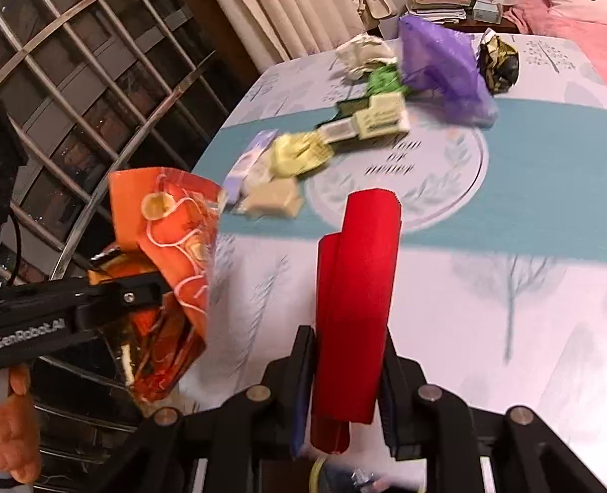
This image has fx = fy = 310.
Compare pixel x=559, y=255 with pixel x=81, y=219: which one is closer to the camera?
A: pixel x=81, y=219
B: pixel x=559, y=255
B
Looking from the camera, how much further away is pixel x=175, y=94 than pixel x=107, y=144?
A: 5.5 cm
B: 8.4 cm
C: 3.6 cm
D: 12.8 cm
D
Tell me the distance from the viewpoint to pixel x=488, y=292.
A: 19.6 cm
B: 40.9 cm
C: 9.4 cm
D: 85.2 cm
A
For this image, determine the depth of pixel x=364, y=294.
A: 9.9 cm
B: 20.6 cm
A
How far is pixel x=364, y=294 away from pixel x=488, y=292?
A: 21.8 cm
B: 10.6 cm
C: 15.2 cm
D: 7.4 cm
C
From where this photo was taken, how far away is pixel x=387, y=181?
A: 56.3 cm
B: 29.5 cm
B
